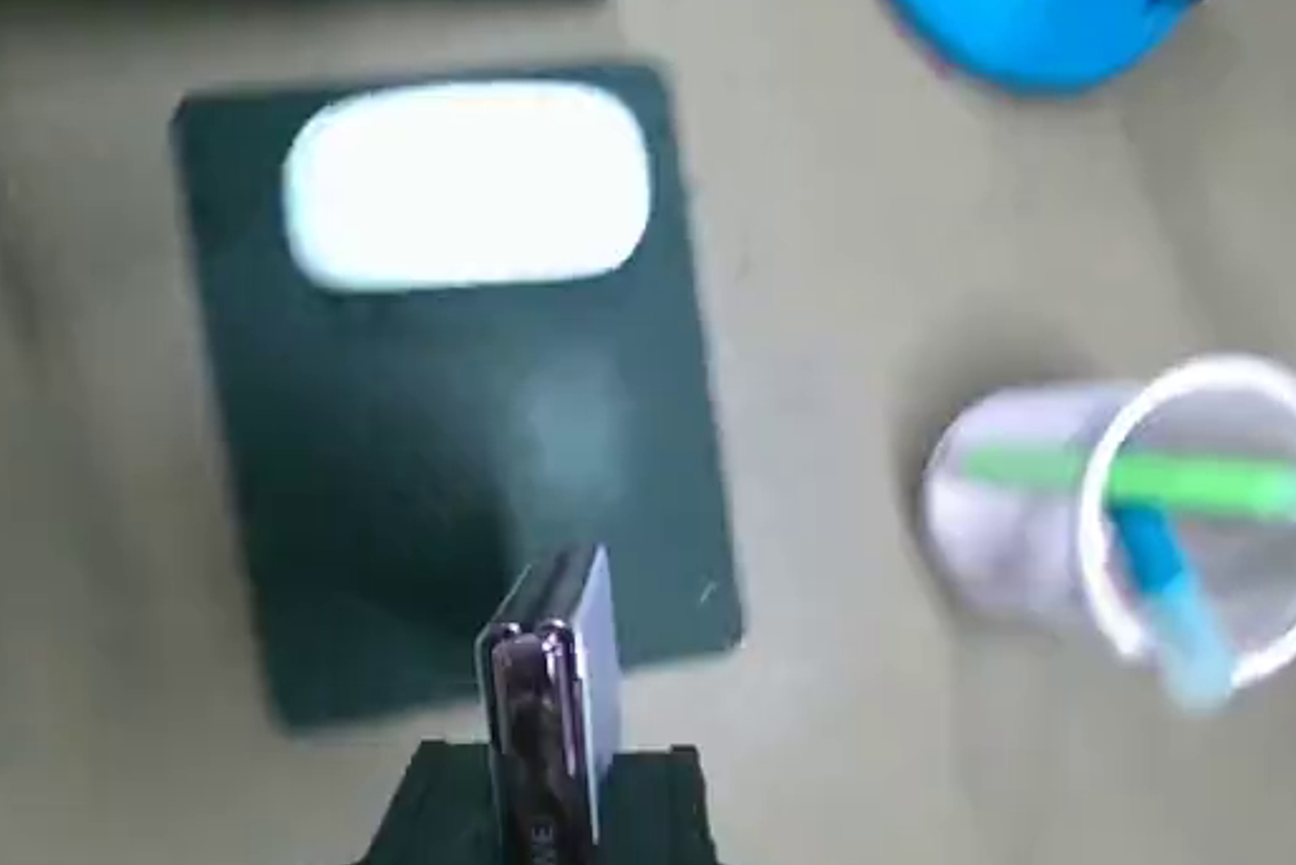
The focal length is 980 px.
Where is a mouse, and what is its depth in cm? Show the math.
Location: (467, 187)
Endpoints: (282, 195), (649, 172)
Span in pixels = sqrt((649 - 282)^2 + (195 - 172)^2) = 368 px
Real span ≈ 11.5 cm
Depth = focal length * real span / span in pixels = 980 * 11.5 / 368 = 30.6 cm
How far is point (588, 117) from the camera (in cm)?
30.5
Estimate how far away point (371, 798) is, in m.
0.325
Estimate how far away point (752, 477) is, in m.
0.344
